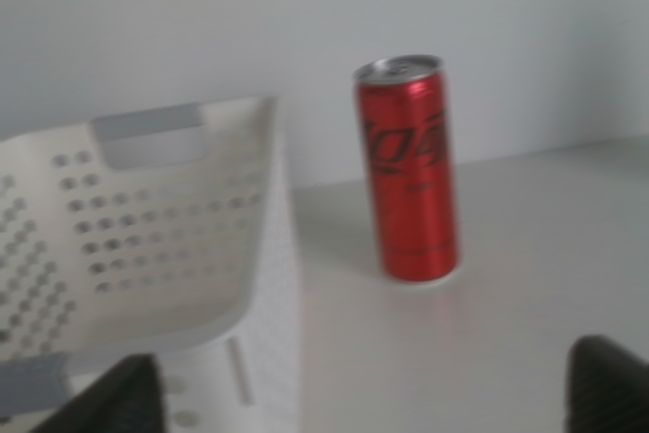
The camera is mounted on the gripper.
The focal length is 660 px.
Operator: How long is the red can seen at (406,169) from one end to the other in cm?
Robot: 15.0 centimetres
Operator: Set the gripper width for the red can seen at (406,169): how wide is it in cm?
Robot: 5.3 centimetres
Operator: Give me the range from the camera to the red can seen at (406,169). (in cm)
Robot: 40.8 centimetres
